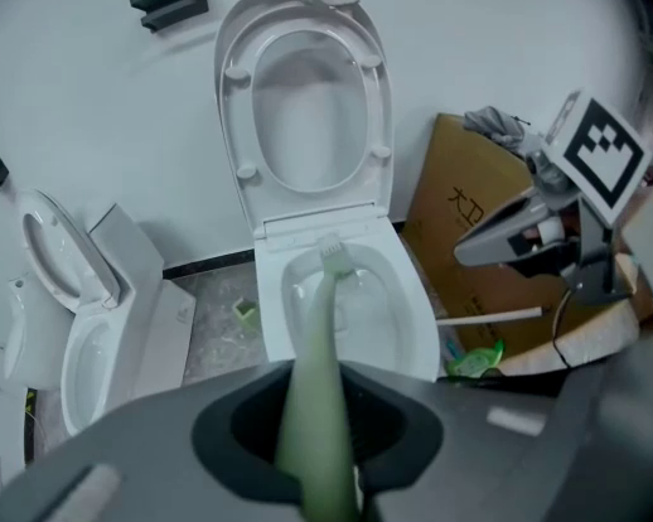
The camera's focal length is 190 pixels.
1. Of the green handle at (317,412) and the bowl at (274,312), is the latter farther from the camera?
yes
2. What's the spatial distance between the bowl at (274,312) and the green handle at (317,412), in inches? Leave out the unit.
12.9
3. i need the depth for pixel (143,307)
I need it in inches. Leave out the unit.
18.3
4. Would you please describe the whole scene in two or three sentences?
A gripper holds a pale green brush over an open white toilet with its lid and seat raised. More white toilets stand to the left on a grey floor against a plain white wall. On the right are a brown cardboard box and another device carrying a black-and-white square marker.
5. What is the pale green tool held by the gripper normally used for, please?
Scrubbing toilets clean.
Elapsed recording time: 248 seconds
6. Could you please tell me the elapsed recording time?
The elapsed recording time is 248 seconds.
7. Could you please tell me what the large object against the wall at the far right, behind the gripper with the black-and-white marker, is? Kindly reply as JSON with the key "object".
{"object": "cardboard box"}
